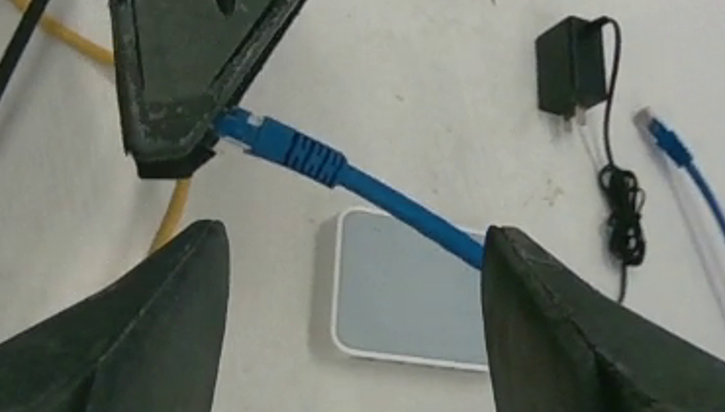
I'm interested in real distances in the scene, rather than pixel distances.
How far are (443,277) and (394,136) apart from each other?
0.271 ft

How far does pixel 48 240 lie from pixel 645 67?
39.2 centimetres

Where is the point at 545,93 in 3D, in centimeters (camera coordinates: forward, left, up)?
(50.2, -10.9, 6.7)

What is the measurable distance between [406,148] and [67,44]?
0.586ft

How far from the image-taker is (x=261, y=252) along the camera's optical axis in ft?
1.322

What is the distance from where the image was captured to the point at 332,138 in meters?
0.436

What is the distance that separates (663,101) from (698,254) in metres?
0.103

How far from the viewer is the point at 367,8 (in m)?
0.467

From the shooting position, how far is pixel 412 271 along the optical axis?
1.352 feet

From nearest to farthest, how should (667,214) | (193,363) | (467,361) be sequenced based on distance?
(193,363), (467,361), (667,214)

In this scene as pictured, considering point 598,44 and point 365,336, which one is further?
point 598,44

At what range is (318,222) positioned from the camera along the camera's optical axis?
42.1 centimetres

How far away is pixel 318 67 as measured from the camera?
443 mm

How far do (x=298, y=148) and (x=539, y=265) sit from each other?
0.278 feet

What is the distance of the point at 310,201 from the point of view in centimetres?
42.1

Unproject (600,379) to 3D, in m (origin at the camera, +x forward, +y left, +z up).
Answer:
(0.081, -0.022, -0.016)

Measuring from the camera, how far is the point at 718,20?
23.94 inches

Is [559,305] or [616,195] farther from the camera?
[616,195]

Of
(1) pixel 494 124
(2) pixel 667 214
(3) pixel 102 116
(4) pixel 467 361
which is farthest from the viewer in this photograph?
(2) pixel 667 214

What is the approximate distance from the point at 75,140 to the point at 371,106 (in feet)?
0.504

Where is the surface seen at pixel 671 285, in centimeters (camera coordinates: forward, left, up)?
(51.6, -18.6, -4.7)

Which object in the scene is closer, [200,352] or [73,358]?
[73,358]

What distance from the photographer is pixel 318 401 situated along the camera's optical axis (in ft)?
1.303
